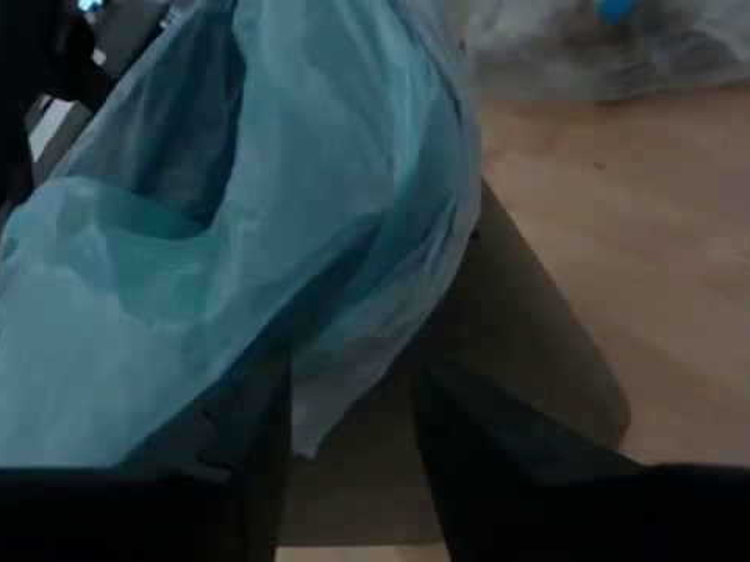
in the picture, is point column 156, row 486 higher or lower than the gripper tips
lower
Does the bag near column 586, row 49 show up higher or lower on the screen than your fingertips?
higher
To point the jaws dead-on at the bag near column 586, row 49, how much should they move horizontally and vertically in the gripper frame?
right 8.4 in, up 3.5 in
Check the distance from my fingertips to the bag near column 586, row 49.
~16.0 in
